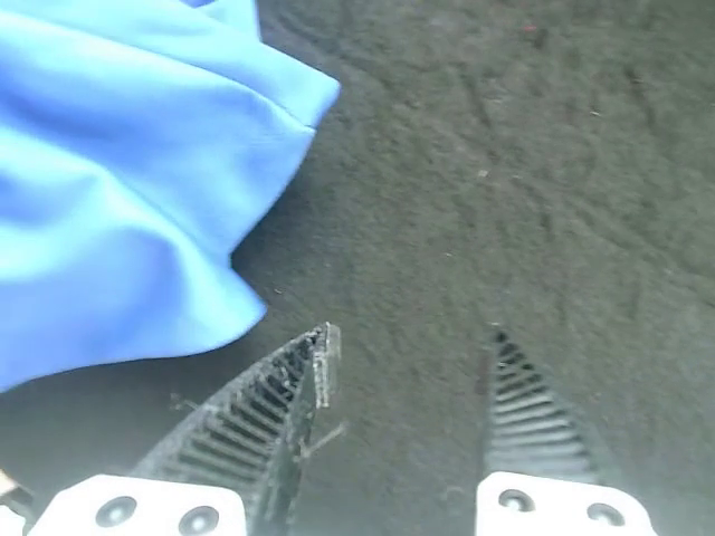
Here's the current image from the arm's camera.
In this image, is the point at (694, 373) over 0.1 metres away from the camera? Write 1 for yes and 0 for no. 1
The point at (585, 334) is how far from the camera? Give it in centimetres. 19.6 centimetres
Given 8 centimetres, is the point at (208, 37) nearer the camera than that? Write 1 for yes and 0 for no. 0
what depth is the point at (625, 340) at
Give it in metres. 0.195 metres
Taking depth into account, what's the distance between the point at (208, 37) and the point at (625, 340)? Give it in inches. 7.5 inches
